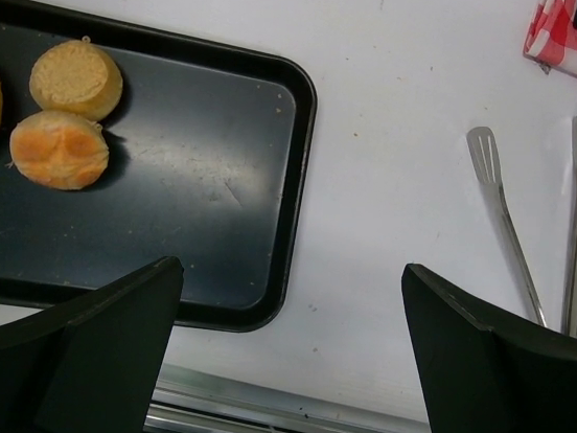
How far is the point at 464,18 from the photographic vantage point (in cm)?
39.2

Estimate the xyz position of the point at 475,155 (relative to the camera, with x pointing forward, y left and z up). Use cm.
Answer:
(39.7, -18.4, 6.0)

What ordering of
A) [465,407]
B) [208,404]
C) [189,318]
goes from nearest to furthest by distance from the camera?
[465,407] < [189,318] < [208,404]

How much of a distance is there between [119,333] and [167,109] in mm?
295

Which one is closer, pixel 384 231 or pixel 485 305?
pixel 485 305

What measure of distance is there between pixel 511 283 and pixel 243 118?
1.020 ft

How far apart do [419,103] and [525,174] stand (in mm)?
132

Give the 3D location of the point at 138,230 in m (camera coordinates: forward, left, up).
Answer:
(0.361, 0.130, -0.012)

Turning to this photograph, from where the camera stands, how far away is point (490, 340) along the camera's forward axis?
8.0 cm

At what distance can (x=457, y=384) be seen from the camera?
0.313 ft

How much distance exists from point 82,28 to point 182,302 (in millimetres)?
242

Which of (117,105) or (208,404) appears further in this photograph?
(208,404)

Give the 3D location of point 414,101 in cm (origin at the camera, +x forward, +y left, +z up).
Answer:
(38.8, -12.0, 10.9)

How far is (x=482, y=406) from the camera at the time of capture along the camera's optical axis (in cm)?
8.2

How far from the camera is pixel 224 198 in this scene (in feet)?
1.21

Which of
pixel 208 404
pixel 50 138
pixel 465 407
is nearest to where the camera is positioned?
pixel 465 407

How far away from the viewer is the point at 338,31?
378 millimetres

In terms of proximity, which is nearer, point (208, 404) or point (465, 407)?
point (465, 407)

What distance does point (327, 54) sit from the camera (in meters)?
0.38

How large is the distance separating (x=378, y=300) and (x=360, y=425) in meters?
0.12

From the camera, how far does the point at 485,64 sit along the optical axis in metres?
0.40

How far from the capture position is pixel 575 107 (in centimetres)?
40.8

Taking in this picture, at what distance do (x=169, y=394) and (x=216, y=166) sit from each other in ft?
0.70
